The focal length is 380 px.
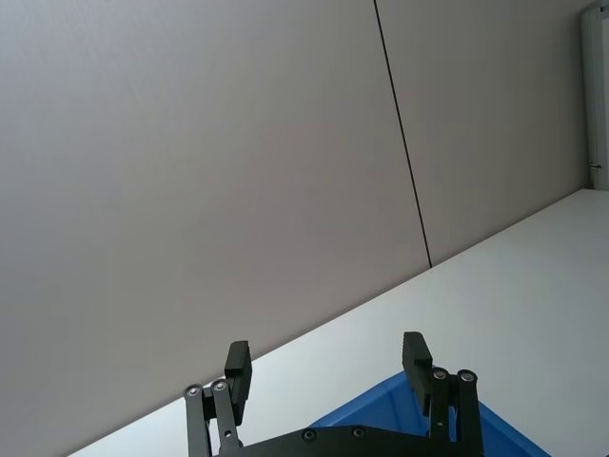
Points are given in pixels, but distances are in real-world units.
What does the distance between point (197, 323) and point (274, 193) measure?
21.3cm

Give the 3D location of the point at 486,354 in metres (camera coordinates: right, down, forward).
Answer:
(0.217, 0.158, 0.447)

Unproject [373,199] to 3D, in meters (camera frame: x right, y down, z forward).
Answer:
(0.111, -0.038, 0.619)

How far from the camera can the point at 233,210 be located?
1.718ft

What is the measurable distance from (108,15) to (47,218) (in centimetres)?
24.4

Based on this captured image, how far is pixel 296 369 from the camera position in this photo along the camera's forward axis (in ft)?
1.691

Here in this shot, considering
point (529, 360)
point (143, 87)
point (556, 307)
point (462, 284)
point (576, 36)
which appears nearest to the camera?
point (529, 360)

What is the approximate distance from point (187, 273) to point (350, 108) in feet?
1.122

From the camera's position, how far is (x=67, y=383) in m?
0.467

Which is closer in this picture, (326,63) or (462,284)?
(326,63)

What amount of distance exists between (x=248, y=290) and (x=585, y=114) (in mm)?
788

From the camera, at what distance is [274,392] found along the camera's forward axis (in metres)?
0.485

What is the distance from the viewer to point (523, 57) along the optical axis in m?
0.698

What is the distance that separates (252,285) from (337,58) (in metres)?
0.357

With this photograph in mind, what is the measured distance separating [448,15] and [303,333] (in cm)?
57.5

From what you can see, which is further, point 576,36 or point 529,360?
point 576,36

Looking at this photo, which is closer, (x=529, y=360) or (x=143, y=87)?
(x=529, y=360)

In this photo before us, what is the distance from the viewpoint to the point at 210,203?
50.9cm

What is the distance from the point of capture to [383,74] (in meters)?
0.590

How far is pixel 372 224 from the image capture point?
2.055ft

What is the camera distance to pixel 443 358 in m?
0.462

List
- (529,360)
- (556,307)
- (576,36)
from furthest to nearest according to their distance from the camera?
(576,36)
(556,307)
(529,360)

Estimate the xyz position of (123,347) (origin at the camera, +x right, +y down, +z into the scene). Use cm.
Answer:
(-24.0, 16.5, 49.0)
